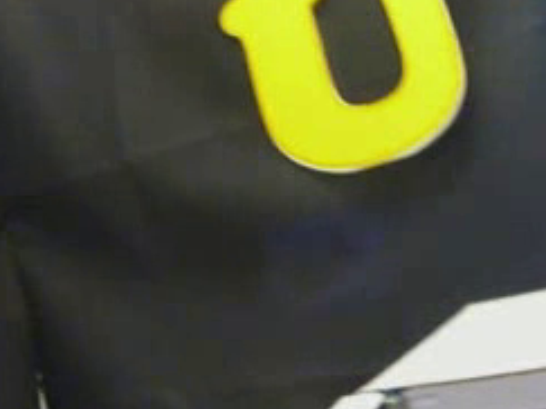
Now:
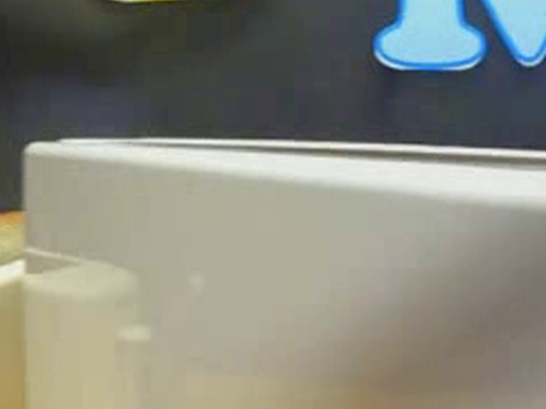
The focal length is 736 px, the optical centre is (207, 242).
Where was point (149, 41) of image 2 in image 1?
[380, 201]
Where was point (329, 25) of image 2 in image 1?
[541, 146]
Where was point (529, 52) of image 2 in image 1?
out of view
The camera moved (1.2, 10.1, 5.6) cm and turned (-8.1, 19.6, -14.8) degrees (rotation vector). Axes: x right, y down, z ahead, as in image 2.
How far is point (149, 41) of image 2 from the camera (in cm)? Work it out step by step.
Same point in image 1: (380, 201)
Lens distortion: too large to triangulate
Depth by eye ~ 77.6 cm
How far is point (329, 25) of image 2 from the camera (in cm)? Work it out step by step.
Same point in image 1: (541, 146)
Lens distortion: too large to triangulate
Depth by eye ~ 72.2 cm
